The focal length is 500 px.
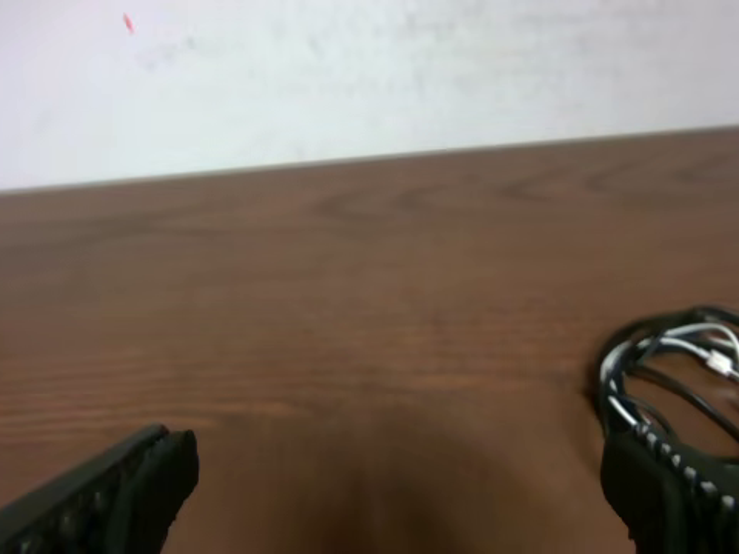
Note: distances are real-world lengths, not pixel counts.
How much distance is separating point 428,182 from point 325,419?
0.313 metres

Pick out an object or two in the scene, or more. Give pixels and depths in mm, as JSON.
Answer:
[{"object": "white wall", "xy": [368, 77], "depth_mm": 544}]

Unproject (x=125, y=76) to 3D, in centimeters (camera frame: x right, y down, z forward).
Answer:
(-25.2, -20.8, 53.1)

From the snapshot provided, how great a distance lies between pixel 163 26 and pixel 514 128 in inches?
15.50

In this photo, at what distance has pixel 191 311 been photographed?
0.423m

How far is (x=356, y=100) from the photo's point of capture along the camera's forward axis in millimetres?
559

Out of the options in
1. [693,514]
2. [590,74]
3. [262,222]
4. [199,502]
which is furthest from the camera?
[590,74]

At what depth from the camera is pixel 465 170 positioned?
1.867ft

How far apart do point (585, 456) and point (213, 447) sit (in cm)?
23.3

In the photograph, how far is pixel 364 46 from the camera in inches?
20.62

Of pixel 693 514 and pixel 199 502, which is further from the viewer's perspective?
pixel 199 502

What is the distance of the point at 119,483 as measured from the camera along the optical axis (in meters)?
0.079

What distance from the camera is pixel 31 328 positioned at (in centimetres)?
42.4

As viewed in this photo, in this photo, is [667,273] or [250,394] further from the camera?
[667,273]

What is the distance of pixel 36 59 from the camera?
51.7 centimetres

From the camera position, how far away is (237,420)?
338 mm

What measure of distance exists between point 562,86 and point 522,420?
415mm

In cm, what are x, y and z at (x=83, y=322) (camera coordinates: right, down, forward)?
(-23.4, 3.7, 42.4)
